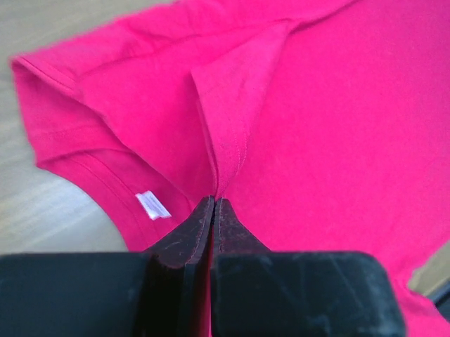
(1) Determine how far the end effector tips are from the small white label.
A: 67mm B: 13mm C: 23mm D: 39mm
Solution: D: 39mm
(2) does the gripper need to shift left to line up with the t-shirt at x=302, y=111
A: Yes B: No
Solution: B: No
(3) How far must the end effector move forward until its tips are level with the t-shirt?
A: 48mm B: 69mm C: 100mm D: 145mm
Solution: D: 145mm
